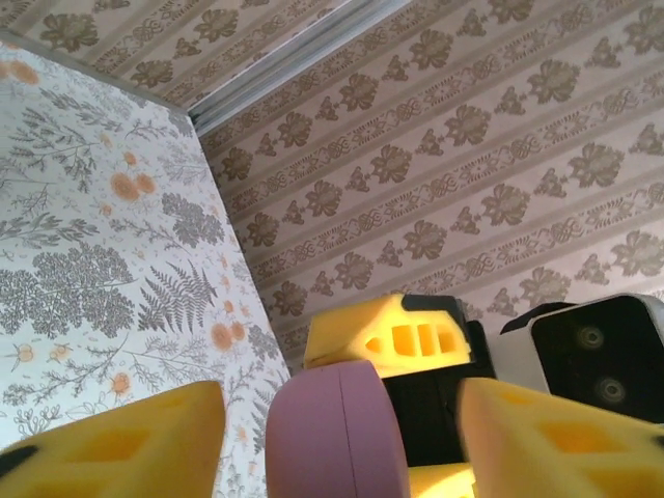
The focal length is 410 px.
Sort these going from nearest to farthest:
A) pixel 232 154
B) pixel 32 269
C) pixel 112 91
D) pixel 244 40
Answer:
1. pixel 32 269
2. pixel 112 91
3. pixel 244 40
4. pixel 232 154

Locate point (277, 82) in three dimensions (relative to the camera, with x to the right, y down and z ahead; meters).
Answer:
(-0.108, -0.311, 0.750)

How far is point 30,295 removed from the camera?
363 millimetres

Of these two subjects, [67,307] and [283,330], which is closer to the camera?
[67,307]

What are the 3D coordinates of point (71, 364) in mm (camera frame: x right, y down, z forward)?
(-245, 106, 370)

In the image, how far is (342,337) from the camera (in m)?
0.123

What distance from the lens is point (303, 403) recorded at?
95 millimetres

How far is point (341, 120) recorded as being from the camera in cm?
71.5

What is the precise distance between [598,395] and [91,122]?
0.594 meters

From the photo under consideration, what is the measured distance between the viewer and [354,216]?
71.0 cm

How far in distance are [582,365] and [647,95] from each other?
0.608m

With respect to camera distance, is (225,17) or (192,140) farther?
(192,140)

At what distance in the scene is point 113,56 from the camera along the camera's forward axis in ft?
1.921

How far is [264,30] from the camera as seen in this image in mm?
660

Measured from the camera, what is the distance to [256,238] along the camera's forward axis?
778 millimetres

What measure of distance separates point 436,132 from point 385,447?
2.104 ft

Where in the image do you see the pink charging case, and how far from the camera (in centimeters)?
(332, 432), 8.9 centimeters

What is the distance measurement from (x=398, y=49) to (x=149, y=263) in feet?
1.710
